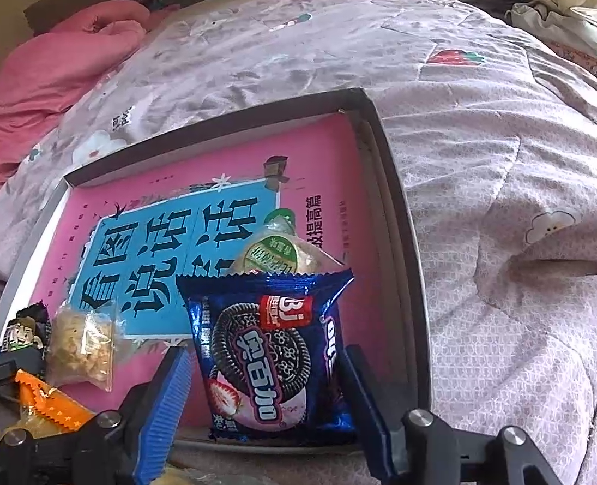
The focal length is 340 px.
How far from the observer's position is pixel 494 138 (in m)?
0.202

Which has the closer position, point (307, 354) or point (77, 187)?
point (307, 354)

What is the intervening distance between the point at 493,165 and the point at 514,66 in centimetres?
22.6

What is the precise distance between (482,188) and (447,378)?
0.102 metres

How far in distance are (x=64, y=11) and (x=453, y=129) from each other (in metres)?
2.387

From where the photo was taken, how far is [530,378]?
11.2 cm

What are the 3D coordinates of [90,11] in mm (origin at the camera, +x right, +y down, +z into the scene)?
(-694, -837, 798)

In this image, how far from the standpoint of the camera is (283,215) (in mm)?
206

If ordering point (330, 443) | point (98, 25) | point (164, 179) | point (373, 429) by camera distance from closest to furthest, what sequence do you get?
point (373, 429)
point (330, 443)
point (164, 179)
point (98, 25)

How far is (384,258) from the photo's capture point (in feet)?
0.549

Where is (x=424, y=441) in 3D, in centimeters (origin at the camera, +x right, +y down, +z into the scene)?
(3.0, 4.5, 6.3)

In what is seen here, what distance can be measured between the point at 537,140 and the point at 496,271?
111 mm

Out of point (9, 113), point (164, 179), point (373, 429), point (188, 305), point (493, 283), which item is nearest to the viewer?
point (373, 429)

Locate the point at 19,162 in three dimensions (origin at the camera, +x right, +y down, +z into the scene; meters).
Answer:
(-0.596, -0.191, 0.527)

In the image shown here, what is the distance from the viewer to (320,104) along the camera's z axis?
0.787ft

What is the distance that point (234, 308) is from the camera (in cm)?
12.1

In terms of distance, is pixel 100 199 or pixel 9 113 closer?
pixel 100 199

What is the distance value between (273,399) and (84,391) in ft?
0.440

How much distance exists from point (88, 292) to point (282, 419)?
18.6 cm

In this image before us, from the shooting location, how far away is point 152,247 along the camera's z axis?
219mm

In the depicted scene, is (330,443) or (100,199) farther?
(100,199)

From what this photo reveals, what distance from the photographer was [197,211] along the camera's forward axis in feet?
0.752

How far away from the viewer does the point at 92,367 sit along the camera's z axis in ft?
0.487
